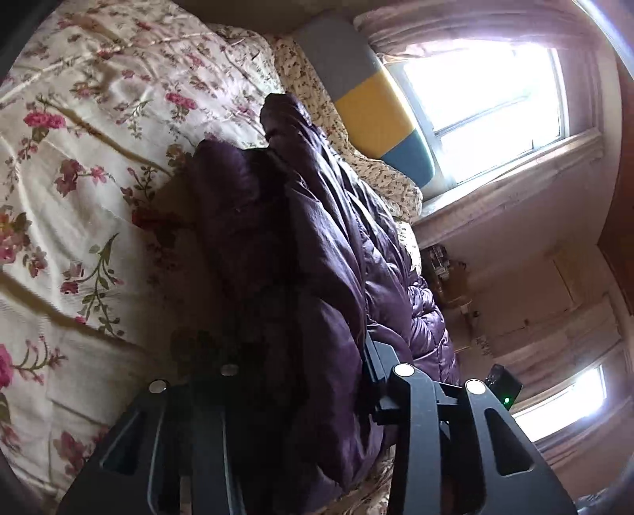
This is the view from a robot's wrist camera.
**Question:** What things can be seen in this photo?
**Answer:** There is a shiny purple quilted garment, floral bedding, a striped cushion-like item, windows with curtains, and black gripper jaws.

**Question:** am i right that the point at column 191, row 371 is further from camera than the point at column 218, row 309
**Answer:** No

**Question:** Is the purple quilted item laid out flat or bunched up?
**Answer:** It is bunched up in a heap.

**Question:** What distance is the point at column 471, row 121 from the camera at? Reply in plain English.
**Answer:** In camera coordinates, the point at column 471, row 121 has a depth of 1.212 m.

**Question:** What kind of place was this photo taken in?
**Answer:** It looks like a bedroom or a small sleeping area with windows.

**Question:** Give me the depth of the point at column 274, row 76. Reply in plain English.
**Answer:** The distance from the camera to the point at column 274, row 76 is 0.562 m.

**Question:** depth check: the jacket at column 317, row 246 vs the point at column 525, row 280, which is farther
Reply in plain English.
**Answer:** Seen from the camera, of the jacket at column 317, row 246 and the point at column 525, row 280 the further one is the point at column 525, row 280.

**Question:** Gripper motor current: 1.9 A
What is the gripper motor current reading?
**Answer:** 1.9 A

